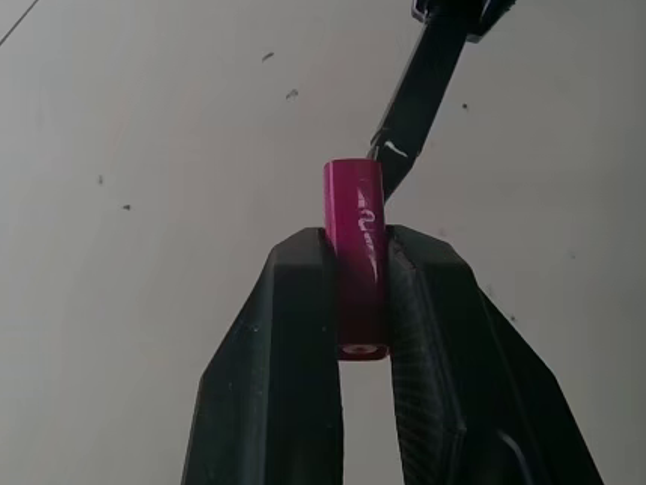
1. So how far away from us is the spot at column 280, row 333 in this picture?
Maybe 7.0cm.
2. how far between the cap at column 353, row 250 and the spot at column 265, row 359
The distance is about 3.2cm.
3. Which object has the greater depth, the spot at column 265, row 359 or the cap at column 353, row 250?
The cap at column 353, row 250, I'd say.
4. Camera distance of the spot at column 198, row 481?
It's about 5.9cm away.
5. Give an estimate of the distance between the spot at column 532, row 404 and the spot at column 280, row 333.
Estimated: 2.8cm.
